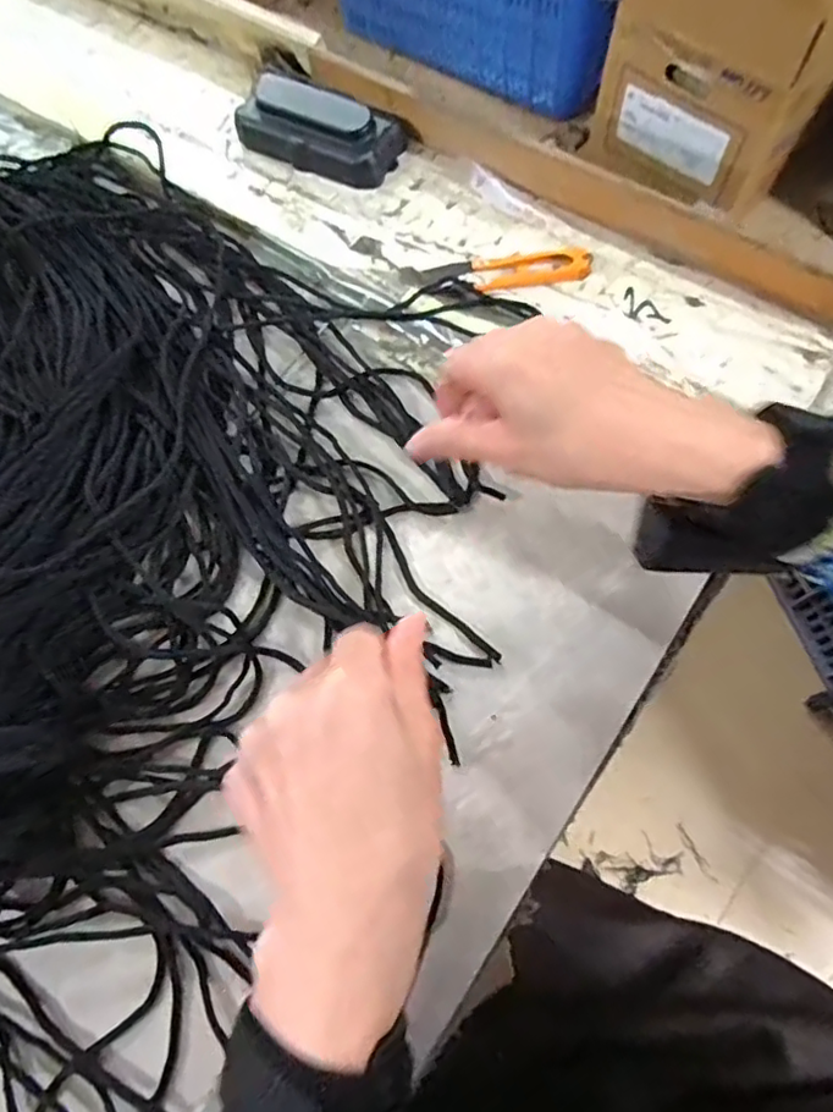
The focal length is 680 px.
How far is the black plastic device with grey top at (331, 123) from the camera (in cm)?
43.6
